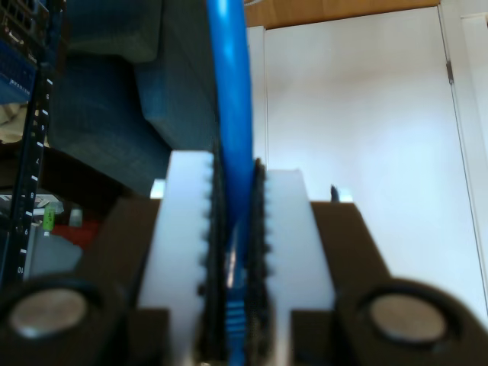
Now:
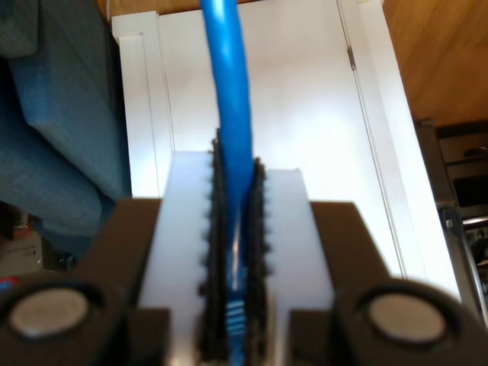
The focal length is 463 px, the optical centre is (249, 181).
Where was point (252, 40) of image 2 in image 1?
[351, 54]
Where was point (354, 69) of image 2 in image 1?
[451, 83]
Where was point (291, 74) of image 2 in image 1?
[386, 87]
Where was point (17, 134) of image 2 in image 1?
[136, 127]
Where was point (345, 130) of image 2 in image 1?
[436, 144]
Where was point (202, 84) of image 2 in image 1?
[298, 93]
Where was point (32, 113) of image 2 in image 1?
[148, 110]
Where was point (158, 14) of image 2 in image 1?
[266, 28]
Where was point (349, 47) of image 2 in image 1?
[448, 61]
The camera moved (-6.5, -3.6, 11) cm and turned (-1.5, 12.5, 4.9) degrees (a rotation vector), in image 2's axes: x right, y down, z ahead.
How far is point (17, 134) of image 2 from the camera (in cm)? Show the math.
Same point in image 1: (136, 127)
Lens distortion: small
Corrected for the turn = (136, 127) rotated by (1.5, -12.5, -4.9) degrees = (15, 125)
Shift in y = 125 − 134 = -9 px, too small to triangulate
Depth ≈ 101.0 cm
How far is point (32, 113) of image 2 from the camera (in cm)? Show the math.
Same point in image 1: (148, 110)
Lens distortion: small
Corrected for the turn = (148, 110) rotated by (1.5, -12.5, -4.9) degrees = (27, 106)
Shift in y = 106 − 113 = -7 px, too small to triangulate
Depth ≈ 102.5 cm
